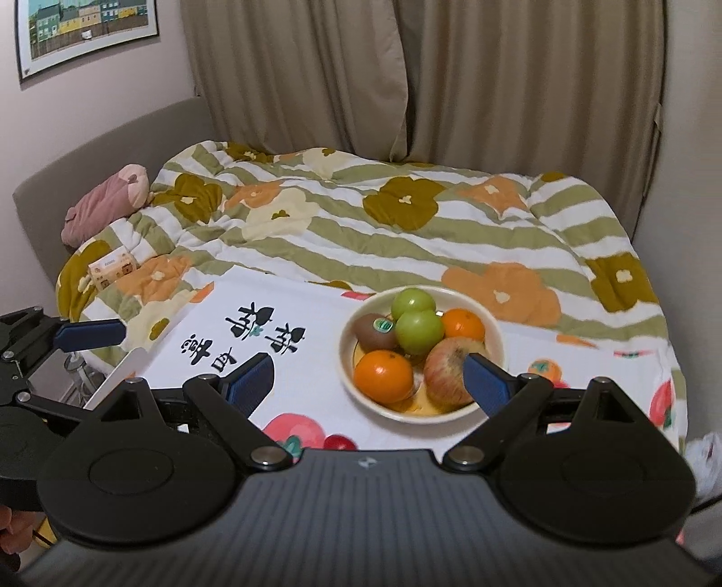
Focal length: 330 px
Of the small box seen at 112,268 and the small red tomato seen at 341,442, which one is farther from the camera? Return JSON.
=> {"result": "small box"}
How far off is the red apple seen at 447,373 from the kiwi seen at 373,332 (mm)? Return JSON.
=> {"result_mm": 105}
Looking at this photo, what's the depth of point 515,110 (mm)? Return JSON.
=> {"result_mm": 1095}
